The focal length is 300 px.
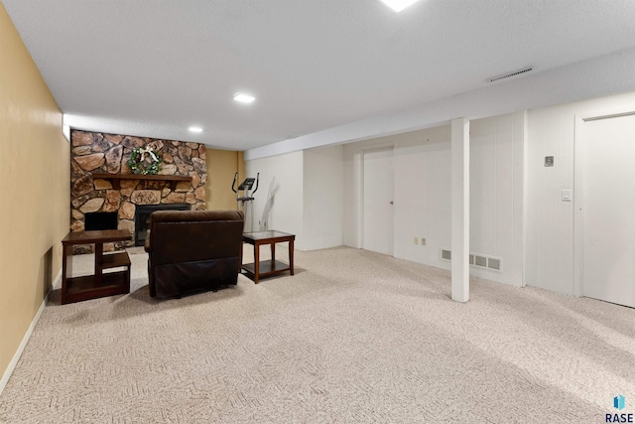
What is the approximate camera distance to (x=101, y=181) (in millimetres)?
5254

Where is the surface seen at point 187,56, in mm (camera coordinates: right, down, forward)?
(-976, -1165, 2211)

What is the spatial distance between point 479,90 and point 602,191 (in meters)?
1.64

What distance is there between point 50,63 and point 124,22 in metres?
1.13

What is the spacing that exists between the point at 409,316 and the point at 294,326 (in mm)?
1033

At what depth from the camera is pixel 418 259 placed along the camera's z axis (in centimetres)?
460

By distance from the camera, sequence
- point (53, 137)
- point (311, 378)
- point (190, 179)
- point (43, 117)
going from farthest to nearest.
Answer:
point (190, 179), point (53, 137), point (43, 117), point (311, 378)

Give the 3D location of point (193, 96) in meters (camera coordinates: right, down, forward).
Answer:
(-1.32, -1.23, 3.15)

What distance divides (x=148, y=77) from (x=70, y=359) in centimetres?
227

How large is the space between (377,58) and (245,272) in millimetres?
2955

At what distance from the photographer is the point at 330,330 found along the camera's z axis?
7.79 feet

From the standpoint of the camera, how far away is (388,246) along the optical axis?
5211mm

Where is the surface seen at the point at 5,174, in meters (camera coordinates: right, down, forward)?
(-1.81, -0.22, 1.72)

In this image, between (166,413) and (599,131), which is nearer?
(166,413)

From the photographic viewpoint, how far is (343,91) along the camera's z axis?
2949mm

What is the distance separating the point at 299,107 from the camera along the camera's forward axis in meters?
3.54

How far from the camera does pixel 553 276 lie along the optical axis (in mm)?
3285

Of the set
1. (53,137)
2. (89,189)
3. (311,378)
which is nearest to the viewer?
(311,378)

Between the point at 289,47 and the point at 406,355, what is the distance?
227 cm

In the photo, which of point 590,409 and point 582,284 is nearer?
point 590,409

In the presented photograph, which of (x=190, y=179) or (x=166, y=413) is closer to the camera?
(x=166, y=413)

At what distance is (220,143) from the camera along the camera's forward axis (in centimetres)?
613

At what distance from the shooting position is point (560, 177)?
10.5 ft
